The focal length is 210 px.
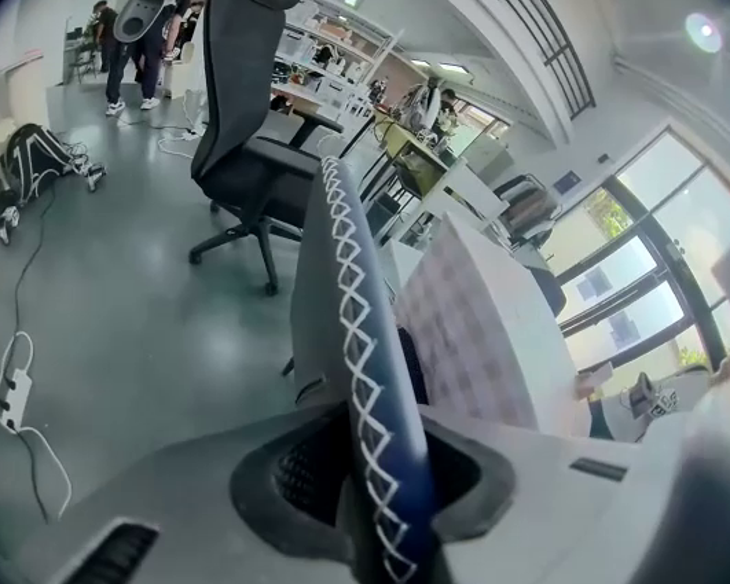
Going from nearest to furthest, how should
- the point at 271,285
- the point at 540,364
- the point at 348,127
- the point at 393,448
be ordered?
the point at 393,448
the point at 540,364
the point at 271,285
the point at 348,127

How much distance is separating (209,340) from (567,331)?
4.247 meters

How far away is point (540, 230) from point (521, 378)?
3.596 metres

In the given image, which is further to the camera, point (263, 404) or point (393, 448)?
point (263, 404)

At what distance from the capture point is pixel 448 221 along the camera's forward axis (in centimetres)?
44.6

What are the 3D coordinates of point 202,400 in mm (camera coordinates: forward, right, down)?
(570, -575, 371)

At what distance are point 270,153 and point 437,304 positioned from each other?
20.99 inches

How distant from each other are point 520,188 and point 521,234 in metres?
0.848

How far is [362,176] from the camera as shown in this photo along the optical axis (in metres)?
2.264

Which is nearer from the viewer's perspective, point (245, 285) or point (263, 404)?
point (263, 404)

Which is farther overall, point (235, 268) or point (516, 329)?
point (235, 268)

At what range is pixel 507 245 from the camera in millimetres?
2755

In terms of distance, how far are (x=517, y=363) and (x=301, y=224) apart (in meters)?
0.699

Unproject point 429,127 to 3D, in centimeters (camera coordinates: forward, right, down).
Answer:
(119.1, 42.8, -114.1)

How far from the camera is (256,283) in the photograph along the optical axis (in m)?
0.916

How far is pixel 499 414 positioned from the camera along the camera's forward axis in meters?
0.281

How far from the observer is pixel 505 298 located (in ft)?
1.233

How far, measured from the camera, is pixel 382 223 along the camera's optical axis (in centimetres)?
146.3

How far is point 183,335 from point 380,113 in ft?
6.282

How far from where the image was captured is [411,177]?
1.690 meters

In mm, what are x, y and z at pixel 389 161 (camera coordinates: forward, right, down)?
(1197, 149, -827)

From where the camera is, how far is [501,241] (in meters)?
2.601

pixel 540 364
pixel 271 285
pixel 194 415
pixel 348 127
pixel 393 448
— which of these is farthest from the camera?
pixel 348 127
